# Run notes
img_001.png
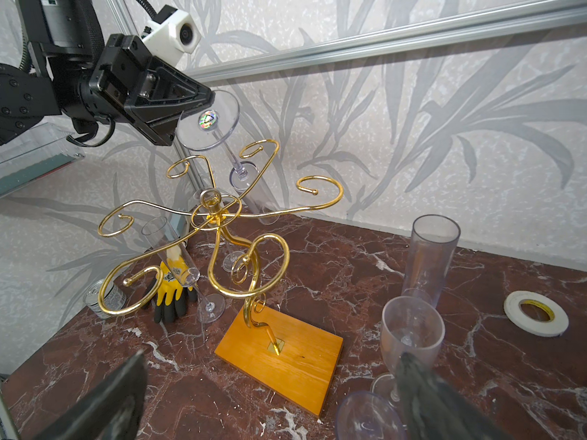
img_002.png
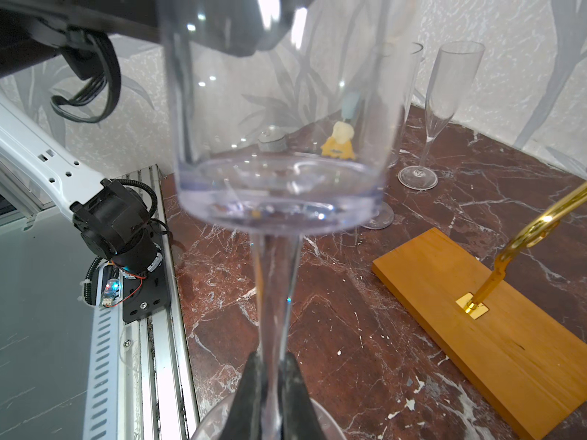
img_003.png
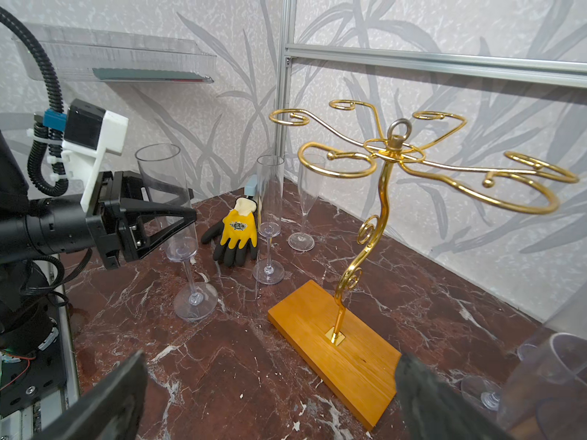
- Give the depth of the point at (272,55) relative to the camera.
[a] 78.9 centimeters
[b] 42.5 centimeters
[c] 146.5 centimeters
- a
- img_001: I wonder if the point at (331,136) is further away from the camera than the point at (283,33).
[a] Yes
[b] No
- a
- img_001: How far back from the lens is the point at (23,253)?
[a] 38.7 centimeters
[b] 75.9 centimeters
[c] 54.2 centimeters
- c
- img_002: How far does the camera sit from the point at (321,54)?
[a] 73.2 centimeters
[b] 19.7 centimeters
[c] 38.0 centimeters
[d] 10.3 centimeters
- d
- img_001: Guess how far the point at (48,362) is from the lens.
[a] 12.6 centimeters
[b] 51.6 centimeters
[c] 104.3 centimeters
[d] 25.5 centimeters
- b
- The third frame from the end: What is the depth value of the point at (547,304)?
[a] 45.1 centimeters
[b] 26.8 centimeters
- a
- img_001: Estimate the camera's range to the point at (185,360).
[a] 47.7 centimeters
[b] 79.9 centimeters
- a
